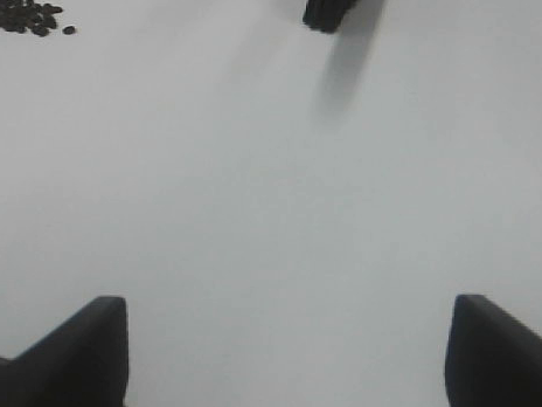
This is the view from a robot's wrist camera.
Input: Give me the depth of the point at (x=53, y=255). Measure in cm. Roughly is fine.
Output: 40
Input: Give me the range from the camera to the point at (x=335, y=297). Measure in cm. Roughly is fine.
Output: 38
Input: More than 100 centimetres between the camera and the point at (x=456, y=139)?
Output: No.
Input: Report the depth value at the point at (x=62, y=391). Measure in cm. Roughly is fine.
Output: 9
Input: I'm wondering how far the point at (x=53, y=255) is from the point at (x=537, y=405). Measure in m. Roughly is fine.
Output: 0.36
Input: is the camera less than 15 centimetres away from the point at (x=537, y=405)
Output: Yes.
